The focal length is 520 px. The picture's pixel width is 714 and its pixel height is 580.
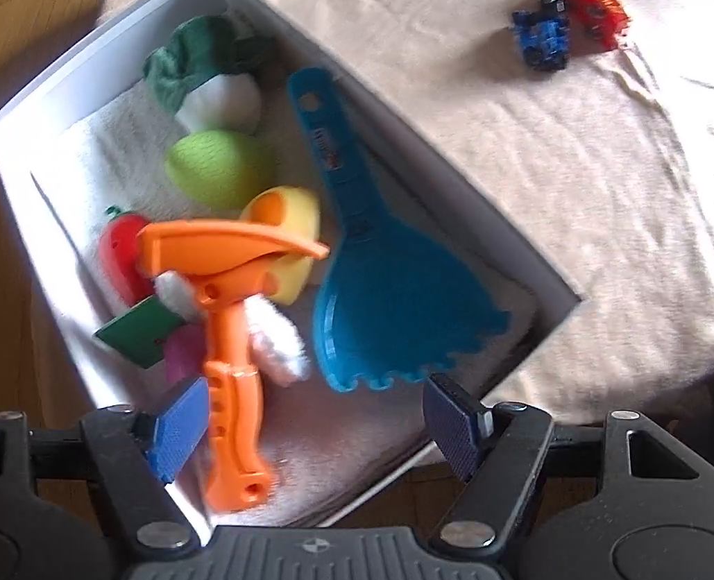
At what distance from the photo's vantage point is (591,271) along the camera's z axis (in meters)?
0.323

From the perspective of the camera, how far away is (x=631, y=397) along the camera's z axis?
29.7 cm

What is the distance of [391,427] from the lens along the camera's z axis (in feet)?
0.811

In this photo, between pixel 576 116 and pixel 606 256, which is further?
pixel 576 116

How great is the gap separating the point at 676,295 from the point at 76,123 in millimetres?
451

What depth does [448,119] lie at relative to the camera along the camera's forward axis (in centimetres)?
36.9

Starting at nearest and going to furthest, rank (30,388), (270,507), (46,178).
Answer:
(270,507) < (46,178) < (30,388)

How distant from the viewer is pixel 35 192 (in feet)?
1.024

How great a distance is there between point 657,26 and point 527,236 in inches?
13.67

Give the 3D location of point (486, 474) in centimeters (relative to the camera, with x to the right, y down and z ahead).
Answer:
(2.1, 3.0, 7.9)

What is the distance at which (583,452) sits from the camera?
0.088m

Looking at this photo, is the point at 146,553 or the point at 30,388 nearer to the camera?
the point at 146,553

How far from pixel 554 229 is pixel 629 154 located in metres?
0.093

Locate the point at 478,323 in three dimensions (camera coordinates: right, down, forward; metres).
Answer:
(0.058, 0.016, 0.245)

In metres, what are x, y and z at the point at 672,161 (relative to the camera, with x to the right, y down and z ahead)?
(0.245, -0.095, 0.337)

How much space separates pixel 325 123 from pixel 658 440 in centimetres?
24.1

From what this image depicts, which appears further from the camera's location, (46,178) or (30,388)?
(30,388)

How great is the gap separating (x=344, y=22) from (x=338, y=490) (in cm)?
37.4

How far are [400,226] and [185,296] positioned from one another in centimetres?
11.6

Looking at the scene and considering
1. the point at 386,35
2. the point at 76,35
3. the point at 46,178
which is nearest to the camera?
the point at 46,178

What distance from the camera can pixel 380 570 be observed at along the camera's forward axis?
0.186 ft

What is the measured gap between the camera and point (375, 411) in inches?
10.01

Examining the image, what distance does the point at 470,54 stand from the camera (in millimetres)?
385
